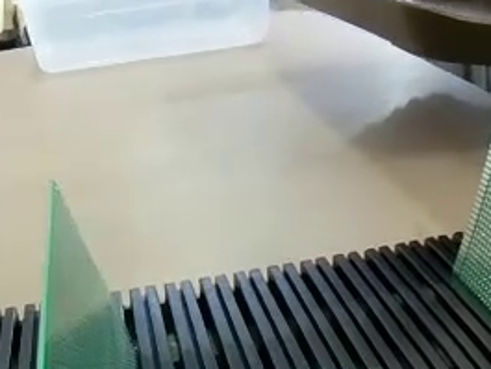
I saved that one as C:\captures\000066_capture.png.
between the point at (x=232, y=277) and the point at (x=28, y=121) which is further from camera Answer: the point at (x=28, y=121)
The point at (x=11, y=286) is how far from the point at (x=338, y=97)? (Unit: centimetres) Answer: 37.3 centimeters
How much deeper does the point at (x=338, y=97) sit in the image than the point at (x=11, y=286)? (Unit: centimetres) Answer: 28.5 centimeters
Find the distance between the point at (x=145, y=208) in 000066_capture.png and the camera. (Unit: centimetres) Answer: 40.1 centimeters
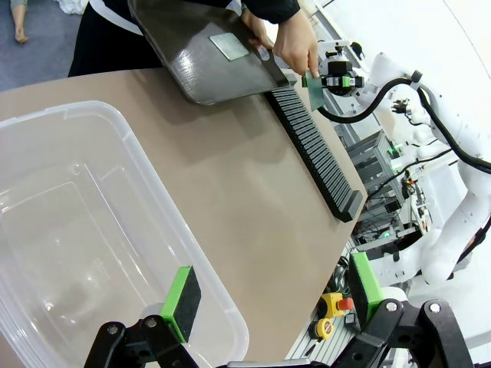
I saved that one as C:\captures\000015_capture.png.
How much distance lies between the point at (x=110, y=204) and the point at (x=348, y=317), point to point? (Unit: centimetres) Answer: 89.0 centimeters
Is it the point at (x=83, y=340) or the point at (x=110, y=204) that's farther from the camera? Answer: the point at (x=110, y=204)
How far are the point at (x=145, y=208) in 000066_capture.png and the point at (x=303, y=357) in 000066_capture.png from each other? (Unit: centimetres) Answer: 18.6 centimeters
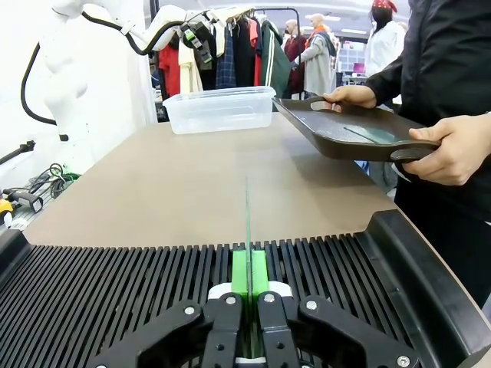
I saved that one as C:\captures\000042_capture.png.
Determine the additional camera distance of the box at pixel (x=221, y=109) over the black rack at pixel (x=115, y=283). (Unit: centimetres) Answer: 51.0 centimeters
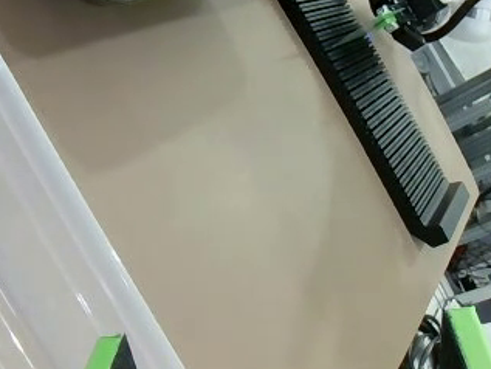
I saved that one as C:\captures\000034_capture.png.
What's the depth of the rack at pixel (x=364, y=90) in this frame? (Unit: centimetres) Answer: 81.5 centimeters
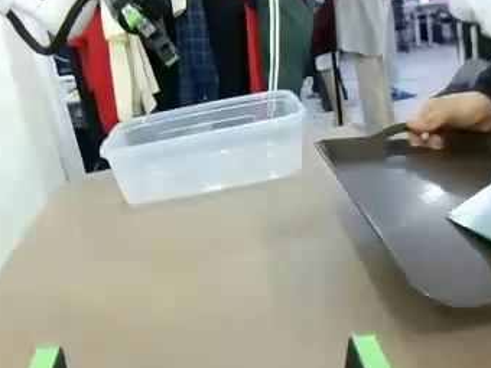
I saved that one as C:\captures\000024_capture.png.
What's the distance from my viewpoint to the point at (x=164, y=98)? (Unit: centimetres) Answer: 202.6 centimeters
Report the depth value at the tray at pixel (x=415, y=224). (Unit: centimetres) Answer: 48.0 centimeters
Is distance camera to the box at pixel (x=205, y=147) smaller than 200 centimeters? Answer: yes
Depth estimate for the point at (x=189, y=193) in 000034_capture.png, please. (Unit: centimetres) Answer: 49.8 centimeters
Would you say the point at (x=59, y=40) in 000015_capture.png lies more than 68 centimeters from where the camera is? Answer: yes
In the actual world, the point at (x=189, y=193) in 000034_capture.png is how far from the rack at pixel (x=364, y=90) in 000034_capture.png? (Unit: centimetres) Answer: 41.6 centimeters
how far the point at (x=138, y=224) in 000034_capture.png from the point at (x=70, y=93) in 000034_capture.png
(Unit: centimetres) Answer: 11.9 centimeters
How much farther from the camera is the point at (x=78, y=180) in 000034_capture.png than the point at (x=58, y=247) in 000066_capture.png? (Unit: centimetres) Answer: 22.1 centimeters
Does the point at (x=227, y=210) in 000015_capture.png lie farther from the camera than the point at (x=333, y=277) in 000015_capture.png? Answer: no
